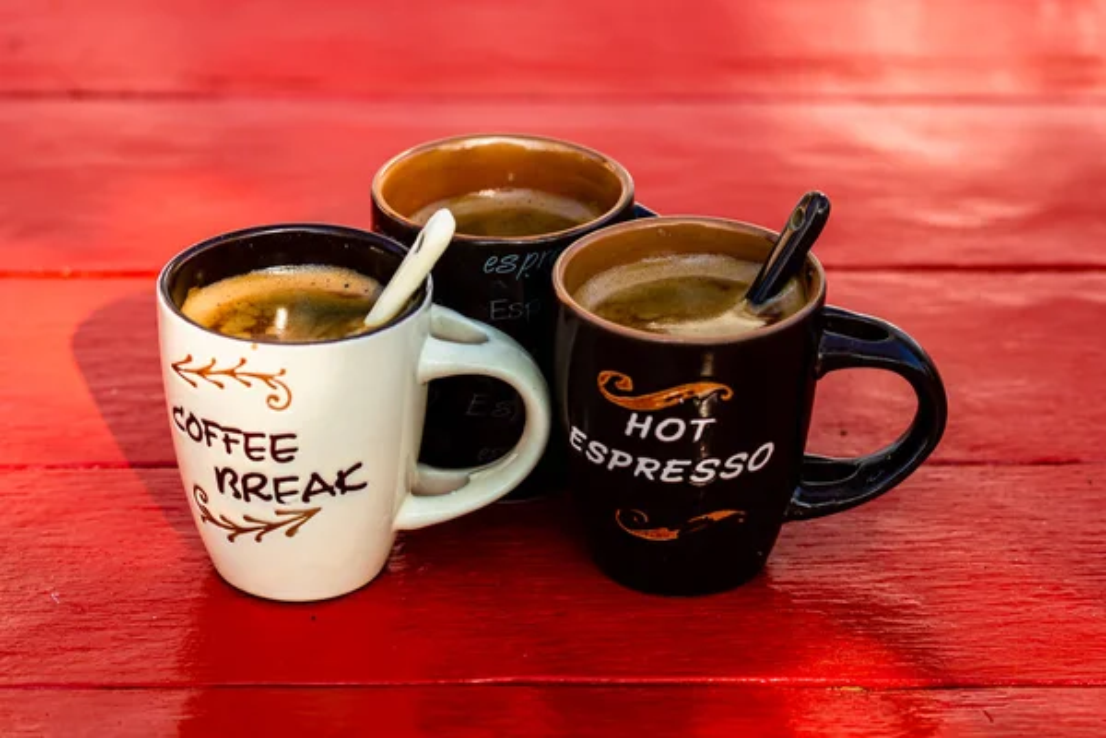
What's the z-distance of the mug handle @ (x=483, y=360) from the camera (cm)? 59.5 cm.
How far does the black spoon @ (x=789, y=248) lie from the point of view of this shot (cm)? 59.5 cm.
Range to the white mug @ (x=323, y=421) (cm)? 57.1 cm.
am i right that the mug rim @ (x=673, y=338) is further from camera than point (x=548, y=220)
Yes or no? No.
I'd like the distance from the camera to the black mug @ (x=712, y=417). Answer in cm. 57.2 cm.
